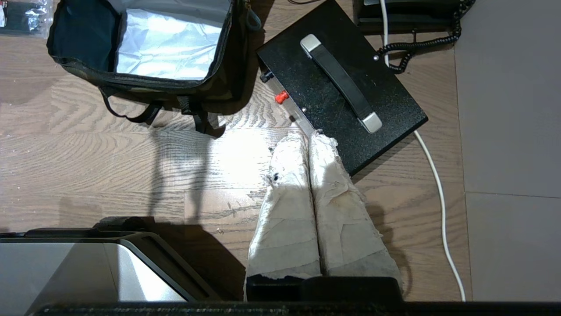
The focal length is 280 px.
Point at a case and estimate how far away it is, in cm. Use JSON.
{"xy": [342, 87], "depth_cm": 45.8}
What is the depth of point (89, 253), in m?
0.367
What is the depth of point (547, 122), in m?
0.389
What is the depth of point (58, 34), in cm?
48.8
